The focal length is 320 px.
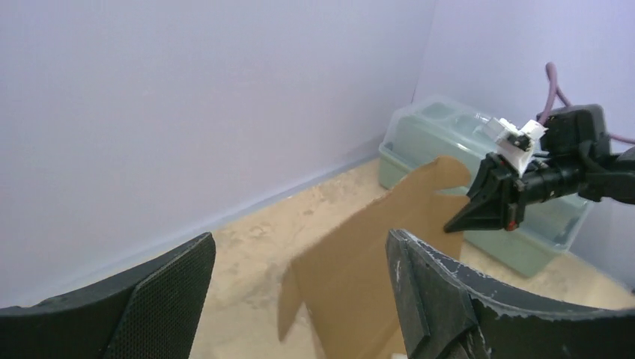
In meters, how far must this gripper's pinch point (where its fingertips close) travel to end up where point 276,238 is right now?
0.549

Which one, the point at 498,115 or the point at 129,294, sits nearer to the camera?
the point at 129,294

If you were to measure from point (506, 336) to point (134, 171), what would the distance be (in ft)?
2.011

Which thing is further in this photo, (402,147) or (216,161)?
(402,147)

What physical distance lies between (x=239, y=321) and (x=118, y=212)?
0.957 feet

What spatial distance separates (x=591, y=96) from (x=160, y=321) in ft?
2.688

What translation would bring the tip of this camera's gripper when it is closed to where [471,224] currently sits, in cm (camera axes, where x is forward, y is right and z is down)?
(32.7, 22.9, 3.8)

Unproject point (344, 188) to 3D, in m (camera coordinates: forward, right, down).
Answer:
(0.822, 0.055, 0.016)

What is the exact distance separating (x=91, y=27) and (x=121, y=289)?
1.592 feet

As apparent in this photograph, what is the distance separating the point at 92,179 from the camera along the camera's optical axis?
51.7cm

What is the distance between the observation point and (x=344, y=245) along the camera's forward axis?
0.343 metres

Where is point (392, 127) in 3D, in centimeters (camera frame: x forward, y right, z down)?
(74.1, 16.2, -12.7)

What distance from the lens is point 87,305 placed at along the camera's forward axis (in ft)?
0.226

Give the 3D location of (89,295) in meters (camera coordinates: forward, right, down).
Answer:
(0.078, -0.057, 0.028)

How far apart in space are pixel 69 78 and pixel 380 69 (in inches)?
25.05

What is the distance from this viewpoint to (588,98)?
63.6 centimetres

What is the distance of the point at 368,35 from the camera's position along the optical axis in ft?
2.385

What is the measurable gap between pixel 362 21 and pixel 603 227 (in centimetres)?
69.3

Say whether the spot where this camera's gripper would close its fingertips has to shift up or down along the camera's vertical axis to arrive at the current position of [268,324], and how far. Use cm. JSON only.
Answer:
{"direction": "down", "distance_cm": 21.4}

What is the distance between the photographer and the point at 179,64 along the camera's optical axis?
1.673 ft

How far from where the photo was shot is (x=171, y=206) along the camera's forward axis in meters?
0.637

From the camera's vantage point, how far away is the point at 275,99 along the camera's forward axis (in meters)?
0.660

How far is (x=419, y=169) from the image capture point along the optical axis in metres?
0.418

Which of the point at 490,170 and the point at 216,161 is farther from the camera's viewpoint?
the point at 216,161

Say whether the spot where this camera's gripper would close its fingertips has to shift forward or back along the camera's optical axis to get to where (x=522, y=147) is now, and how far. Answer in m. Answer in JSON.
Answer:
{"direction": "forward", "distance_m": 0.248}

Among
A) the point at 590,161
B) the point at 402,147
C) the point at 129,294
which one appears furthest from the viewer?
the point at 402,147

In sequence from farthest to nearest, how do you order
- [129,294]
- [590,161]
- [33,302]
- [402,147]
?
[402,147], [33,302], [590,161], [129,294]
